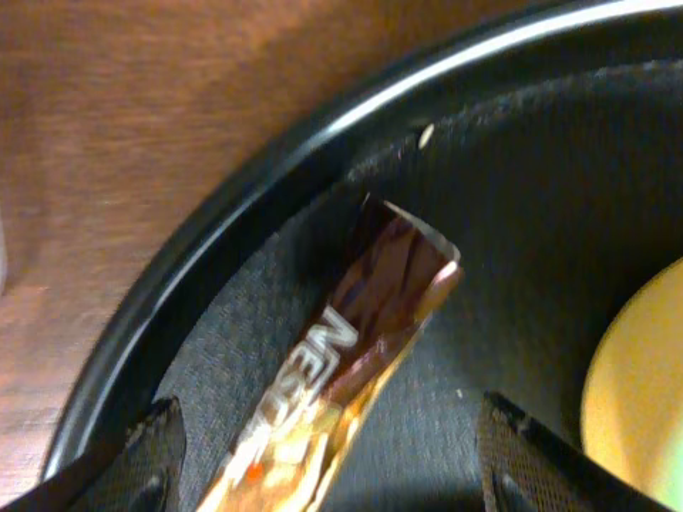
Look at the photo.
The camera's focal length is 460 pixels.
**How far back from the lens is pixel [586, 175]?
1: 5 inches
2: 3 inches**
1

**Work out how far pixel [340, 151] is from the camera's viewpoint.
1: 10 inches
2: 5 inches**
2

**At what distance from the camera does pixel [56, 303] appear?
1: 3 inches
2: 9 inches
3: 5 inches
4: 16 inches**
3

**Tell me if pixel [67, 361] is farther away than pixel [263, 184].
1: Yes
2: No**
1

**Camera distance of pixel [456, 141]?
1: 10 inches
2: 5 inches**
2

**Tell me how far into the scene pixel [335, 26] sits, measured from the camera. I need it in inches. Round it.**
5 inches.

